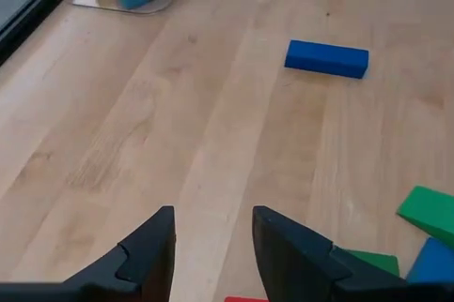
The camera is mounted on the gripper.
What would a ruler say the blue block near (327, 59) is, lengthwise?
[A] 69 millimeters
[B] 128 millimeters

[A] 69 millimeters

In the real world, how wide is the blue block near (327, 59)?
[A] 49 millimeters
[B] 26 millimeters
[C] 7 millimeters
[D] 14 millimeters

[B] 26 millimeters

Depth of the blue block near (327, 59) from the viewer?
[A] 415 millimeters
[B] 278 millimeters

[B] 278 millimeters

